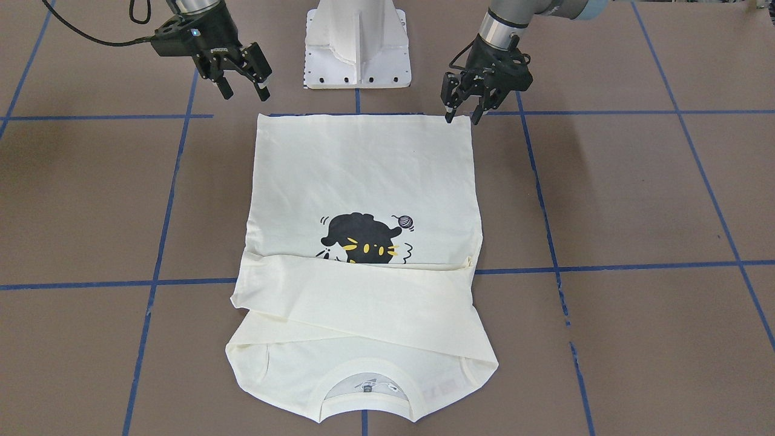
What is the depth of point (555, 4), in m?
0.678
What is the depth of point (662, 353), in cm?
79.6
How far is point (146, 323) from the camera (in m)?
0.780
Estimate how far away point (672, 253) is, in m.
0.885
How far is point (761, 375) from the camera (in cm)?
78.5
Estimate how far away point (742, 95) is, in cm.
108.1
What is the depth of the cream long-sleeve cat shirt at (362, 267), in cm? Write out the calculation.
Physical size ≈ 65.6 cm
Edges: (362, 114), (362, 420)
Apparent size = 420 − 114 = 306 px
Focal length ≈ 420 px
Depth = focal length × physical size ÷ apparent size = 420 × 65.6 ÷ 306 = 90.0 cm
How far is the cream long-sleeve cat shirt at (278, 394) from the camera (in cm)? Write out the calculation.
Physical size ≈ 18.7 cm
Edges: (234, 367), (323, 422)
Apparent size = √((323 − 234)² + (422 − 367)²) = 105 px
Depth = focal length × physical size ÷ apparent size = 420 × 18.7 ÷ 105 = 74.8 cm
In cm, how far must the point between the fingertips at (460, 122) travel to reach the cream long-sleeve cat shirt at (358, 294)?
41.4
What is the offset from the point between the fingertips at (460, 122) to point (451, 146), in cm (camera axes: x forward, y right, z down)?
9.3, -0.4, 3.6
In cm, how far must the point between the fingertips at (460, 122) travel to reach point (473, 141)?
11.2
